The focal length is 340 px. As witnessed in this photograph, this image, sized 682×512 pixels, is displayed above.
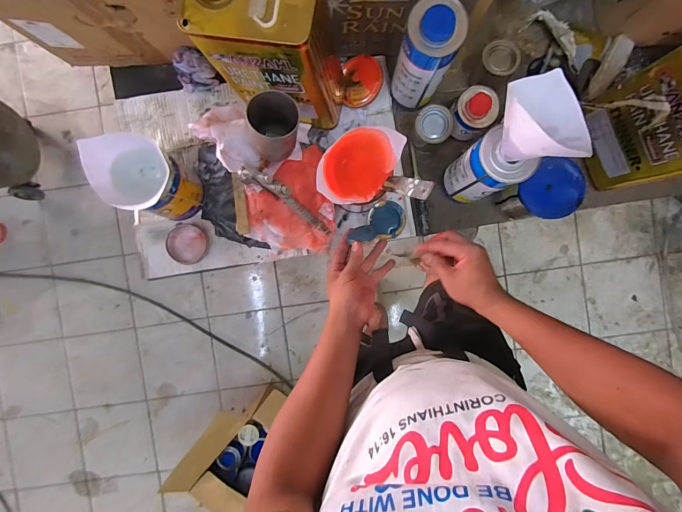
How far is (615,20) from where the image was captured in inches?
23.38

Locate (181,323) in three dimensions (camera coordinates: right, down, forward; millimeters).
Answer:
(-642, 270, 1368)

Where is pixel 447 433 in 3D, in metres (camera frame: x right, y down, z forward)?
(0.102, 0.170, 0.325)

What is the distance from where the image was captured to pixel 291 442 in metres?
0.406

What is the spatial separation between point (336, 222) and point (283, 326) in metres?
0.820

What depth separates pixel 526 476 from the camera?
265 millimetres

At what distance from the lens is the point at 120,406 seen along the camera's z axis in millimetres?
1366

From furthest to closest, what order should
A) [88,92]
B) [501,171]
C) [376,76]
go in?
[88,92] > [376,76] > [501,171]

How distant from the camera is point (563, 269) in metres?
1.339

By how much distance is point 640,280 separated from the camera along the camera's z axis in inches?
52.70

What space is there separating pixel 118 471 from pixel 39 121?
140.8 centimetres

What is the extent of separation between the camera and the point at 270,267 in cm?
132.6

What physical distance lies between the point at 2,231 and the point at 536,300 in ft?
6.930

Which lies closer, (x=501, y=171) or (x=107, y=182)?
(x=501, y=171)

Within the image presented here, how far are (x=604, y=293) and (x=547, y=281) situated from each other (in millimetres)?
234

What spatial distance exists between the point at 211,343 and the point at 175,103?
978 millimetres

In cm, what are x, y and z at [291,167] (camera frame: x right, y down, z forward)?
(-9.4, -16.8, 63.6)

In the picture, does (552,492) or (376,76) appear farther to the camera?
(376,76)

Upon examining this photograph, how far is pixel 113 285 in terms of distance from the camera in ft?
4.387

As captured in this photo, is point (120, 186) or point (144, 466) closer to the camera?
point (120, 186)

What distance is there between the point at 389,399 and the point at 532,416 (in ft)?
0.488

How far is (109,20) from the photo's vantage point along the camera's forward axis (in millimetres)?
509

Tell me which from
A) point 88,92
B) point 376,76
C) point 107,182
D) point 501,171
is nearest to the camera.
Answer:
point 501,171
